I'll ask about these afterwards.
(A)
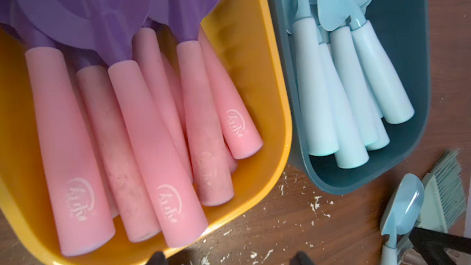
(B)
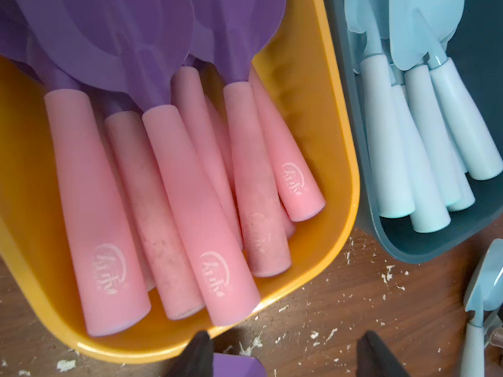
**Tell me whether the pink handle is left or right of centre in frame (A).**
left

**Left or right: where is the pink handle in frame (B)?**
left

